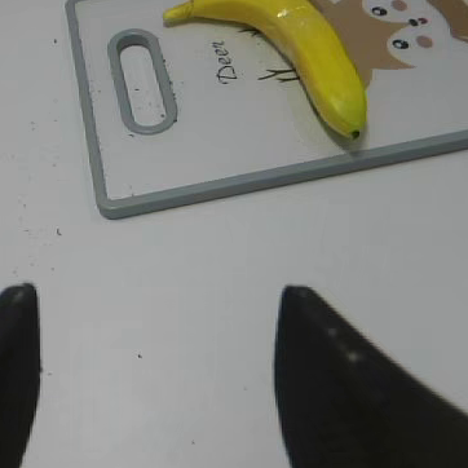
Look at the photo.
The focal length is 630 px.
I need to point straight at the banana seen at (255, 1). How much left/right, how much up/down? 0.078 meters to the right and 0.018 meters up
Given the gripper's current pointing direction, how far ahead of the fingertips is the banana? approximately 0.378 meters
